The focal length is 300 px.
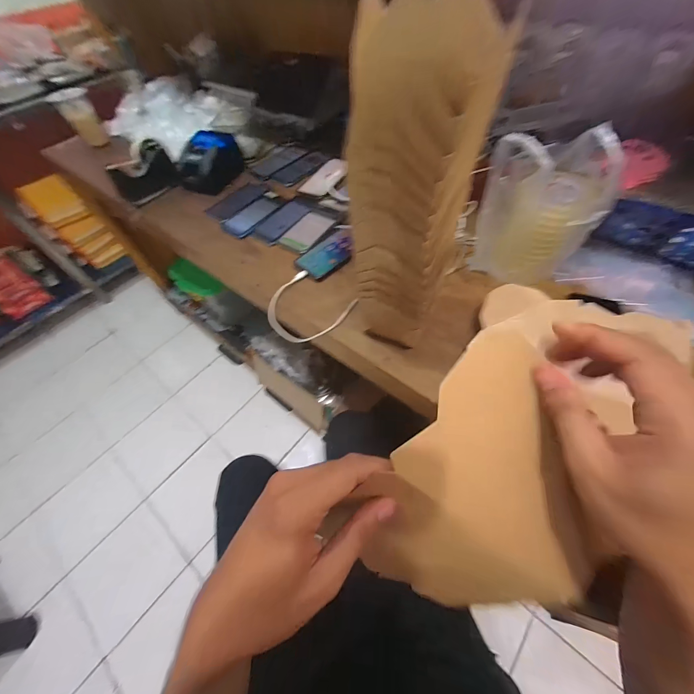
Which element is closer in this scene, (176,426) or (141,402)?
(176,426)

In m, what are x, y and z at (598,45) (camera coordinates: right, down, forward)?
(0.489, -0.586, 0.575)

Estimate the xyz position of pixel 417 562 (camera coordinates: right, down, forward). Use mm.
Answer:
(58, 178, 243)

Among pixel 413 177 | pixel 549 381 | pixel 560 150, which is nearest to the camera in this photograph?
pixel 549 381

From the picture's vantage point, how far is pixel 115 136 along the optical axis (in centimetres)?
99.0

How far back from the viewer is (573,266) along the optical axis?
519 mm

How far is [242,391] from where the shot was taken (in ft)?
4.431

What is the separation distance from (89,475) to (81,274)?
3.672 ft

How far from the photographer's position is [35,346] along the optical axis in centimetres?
160.5

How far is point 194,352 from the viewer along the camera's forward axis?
158.8 centimetres

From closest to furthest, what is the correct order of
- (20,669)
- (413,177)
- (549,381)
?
(549,381), (413,177), (20,669)

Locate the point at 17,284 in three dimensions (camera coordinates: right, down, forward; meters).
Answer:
(-1.669, -0.314, 1.498)

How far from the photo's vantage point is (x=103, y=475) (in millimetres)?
1129

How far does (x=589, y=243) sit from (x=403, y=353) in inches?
17.99

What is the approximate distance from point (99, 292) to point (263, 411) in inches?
48.19

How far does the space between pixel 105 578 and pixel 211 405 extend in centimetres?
65.0

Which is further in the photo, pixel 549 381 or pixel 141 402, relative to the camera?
pixel 141 402

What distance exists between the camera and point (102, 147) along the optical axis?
97.6 cm

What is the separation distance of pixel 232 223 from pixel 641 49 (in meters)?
0.847

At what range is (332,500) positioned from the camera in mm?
172

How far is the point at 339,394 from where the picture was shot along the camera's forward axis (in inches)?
35.16

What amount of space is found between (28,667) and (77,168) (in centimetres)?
158.4
